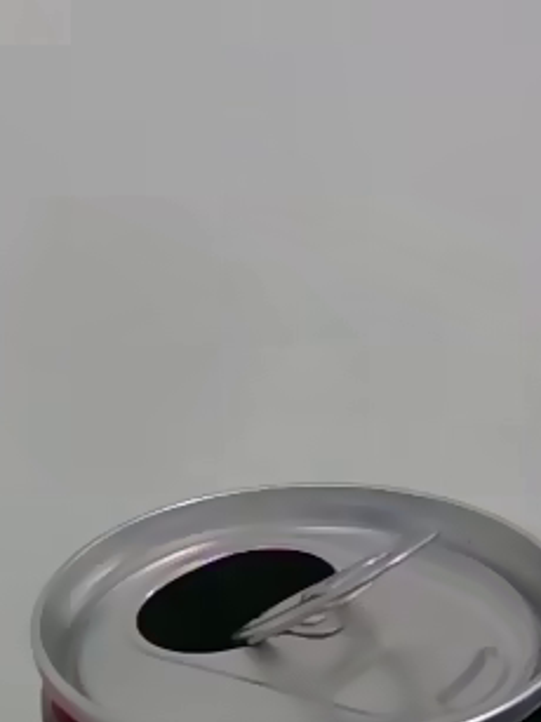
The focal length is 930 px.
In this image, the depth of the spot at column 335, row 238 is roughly 60.2 centimetres.
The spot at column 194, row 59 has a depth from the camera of 51.3 centimetres.
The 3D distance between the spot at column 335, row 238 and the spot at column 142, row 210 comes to 14.4 centimetres.
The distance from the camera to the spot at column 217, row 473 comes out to 57.2 centimetres.
